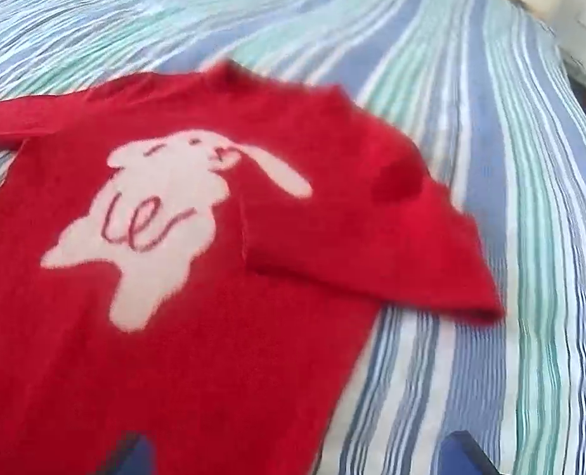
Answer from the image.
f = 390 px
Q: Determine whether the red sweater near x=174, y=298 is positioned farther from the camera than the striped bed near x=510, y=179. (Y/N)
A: N
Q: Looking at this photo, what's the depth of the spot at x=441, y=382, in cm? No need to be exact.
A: about 24 centimetres
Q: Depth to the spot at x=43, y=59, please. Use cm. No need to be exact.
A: about 48 centimetres
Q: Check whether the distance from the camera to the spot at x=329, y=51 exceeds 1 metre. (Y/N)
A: N
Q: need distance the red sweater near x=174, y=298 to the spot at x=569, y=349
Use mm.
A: about 333 millimetres
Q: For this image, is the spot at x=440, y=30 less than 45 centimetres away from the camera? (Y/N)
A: N
